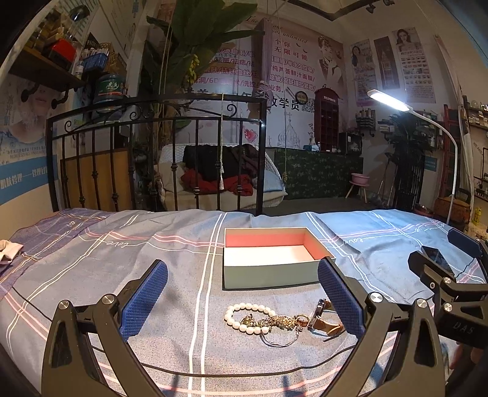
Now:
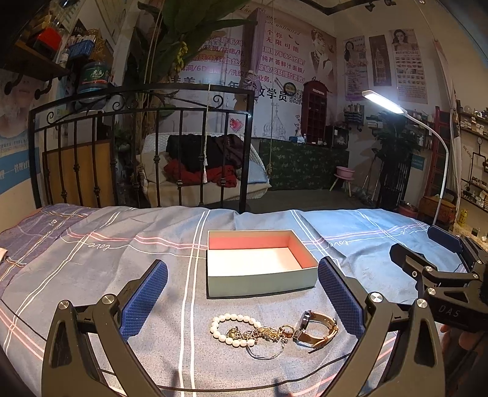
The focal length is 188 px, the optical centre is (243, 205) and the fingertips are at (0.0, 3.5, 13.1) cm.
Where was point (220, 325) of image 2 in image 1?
[234, 314]
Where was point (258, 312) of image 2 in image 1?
[273, 302]
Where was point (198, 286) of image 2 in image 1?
[214, 279]
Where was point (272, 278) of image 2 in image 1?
[287, 271]
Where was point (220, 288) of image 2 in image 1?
[237, 280]
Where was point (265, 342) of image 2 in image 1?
[280, 330]
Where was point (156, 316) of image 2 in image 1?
[171, 304]
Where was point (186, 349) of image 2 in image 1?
[199, 335]
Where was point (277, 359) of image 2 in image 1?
[291, 347]
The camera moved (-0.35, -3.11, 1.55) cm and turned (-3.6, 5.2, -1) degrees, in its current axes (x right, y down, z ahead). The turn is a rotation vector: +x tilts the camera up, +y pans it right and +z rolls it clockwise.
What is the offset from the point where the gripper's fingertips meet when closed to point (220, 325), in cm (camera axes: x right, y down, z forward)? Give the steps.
In image 1: (234, 314)
Lens distortion: too large to triangulate
Depth ≈ 22.2 cm
Right of the camera ≈ -3.3 cm
Down from the camera ≈ 16.7 cm
From the fingertips = (right, down, depth) − fingertips = (-3.3, 16.7, 22.2) − (0.0, 3.5, 13.1) = (-3.3, 13.2, 9.1) cm
Would the fingertips close on that exact spot? no
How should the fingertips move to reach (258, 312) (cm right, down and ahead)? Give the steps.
In image 1: (273, 302)
Lens distortion: too large to triangulate
Depth ≈ 25.3 cm
Right of the camera ≈ 2.3 cm
Down from the camera ≈ 16.2 cm
From the fingertips = (right, down, depth) − fingertips = (2.3, 16.2, 25.3) − (0.0, 3.5, 13.1) = (2.3, 12.7, 12.2) cm
Would the fingertips close on that exact spot? no
